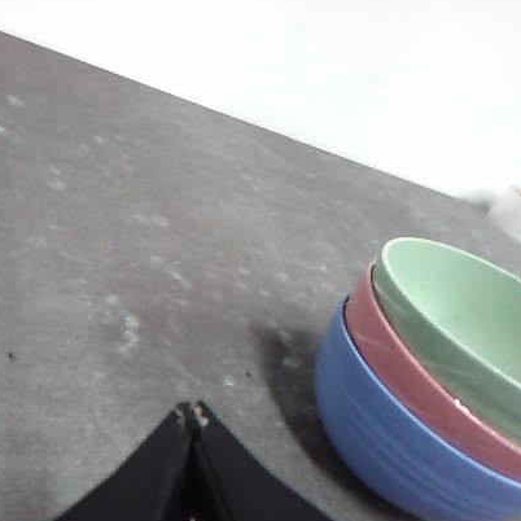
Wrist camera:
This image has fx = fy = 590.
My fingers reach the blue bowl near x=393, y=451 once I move 9.5 centimeters to the right, 9.1 centimeters down and 12.1 centimeters forward.
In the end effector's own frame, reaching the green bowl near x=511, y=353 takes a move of 19.9 centimeters to the right, 8.7 centimeters down and 21.9 centimeters forward.
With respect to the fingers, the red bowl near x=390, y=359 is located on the right.
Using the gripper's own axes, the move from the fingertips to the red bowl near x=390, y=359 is 9.0 centimeters to the right, 4.6 centimeters down and 12.6 centimeters forward.
